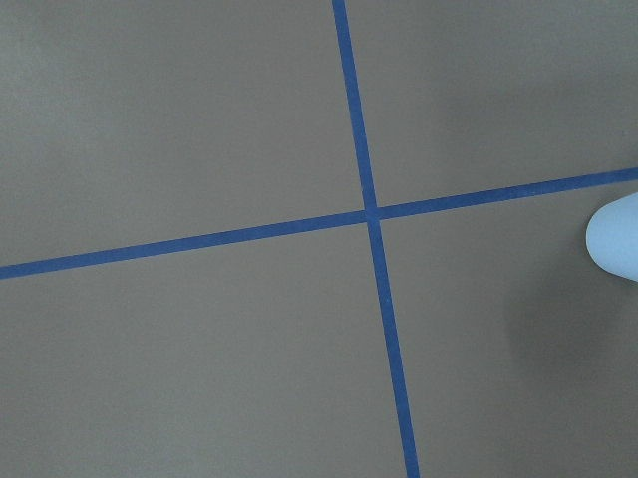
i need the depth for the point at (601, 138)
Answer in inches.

14.4in

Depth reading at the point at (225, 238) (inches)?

14.6in

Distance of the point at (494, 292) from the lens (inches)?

14.4in

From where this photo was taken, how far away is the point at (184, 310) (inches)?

14.7in

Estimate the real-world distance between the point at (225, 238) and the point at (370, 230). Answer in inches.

4.6in

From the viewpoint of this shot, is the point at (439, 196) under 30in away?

yes

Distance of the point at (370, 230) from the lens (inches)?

14.5in

